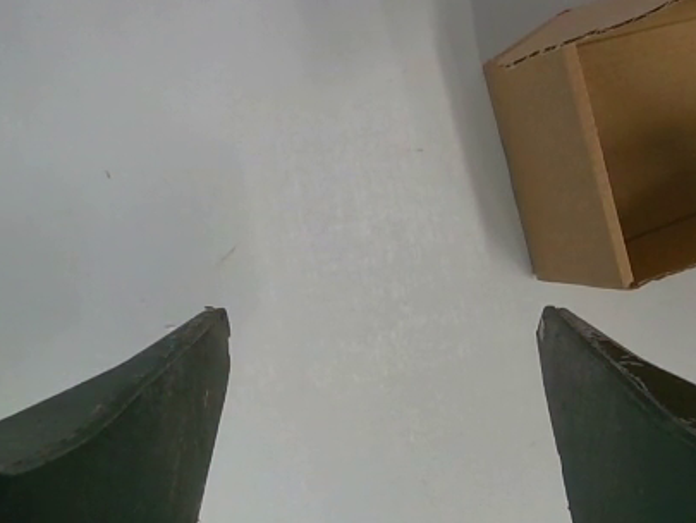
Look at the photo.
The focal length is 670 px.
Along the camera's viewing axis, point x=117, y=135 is 21.5cm out.
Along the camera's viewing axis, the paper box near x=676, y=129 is 29.3cm out.
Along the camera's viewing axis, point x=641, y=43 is 28.4cm out.
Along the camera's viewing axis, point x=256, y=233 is 23.2cm out.
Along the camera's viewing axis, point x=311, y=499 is 24.5cm out.
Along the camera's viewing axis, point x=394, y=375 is 25.4cm out.
